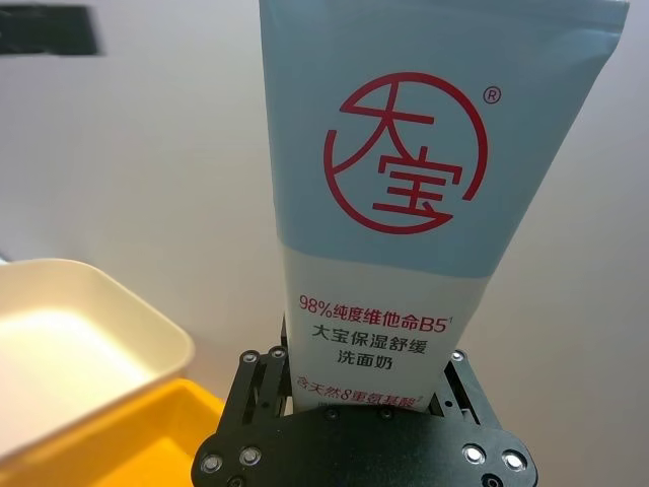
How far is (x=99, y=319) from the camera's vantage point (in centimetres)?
51.4

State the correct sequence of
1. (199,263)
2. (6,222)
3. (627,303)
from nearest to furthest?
(627,303)
(199,263)
(6,222)

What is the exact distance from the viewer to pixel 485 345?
33.1 centimetres

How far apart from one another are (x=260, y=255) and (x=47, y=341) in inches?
11.67

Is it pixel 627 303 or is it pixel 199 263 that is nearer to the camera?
pixel 627 303

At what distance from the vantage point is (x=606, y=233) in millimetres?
288

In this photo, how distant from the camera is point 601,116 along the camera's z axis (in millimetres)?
283

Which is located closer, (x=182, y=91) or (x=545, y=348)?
(x=545, y=348)

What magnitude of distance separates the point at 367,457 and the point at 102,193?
1.677ft

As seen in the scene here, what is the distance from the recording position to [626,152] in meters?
0.279

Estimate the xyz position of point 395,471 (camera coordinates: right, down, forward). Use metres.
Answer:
(0.018, 0.060, 0.104)

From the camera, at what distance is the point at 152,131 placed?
461 mm

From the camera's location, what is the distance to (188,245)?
454 millimetres

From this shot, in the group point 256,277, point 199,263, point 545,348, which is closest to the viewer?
point 545,348

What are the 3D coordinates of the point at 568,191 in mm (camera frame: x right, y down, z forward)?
(181, -39, 296)

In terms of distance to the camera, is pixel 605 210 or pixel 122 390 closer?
pixel 605 210

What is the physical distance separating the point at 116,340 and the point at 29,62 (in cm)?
39.8

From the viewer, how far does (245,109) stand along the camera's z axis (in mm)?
406

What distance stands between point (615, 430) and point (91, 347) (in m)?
0.547

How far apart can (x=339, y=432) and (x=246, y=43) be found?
39.0cm

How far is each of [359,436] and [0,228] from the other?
71.2 cm

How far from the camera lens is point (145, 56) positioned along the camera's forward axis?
45.5 cm

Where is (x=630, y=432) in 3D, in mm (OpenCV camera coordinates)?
(226, 141, 294)
